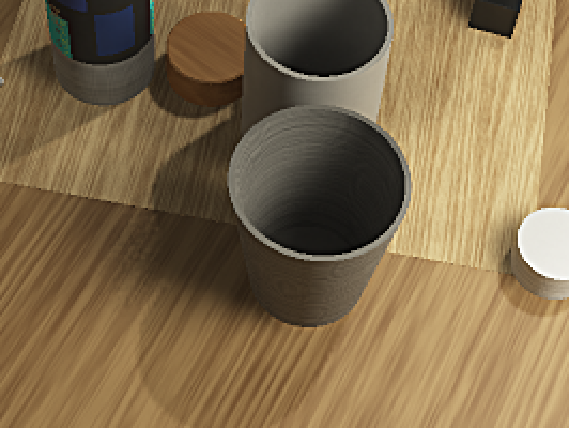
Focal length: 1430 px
The distance from the camera to the block at [497, 3] comes out to 85 centimetres.
In camera coordinates, the spot at [247, 159] has a depth of 72 centimetres.
The estimated distance from the block at [497, 3] to the cylinder at [555, 253] is 17 centimetres.
The actual distance between the spot at [287, 133] and the spot at [354, 260] is close to 9 centimetres.
The vector from the spot at [274, 167] to the spot at [465, 236] has a length of 13 centimetres.
The real-world distance between the spot at [125, 108] and the spot at [197, 217] is approximately 9 centimetres.
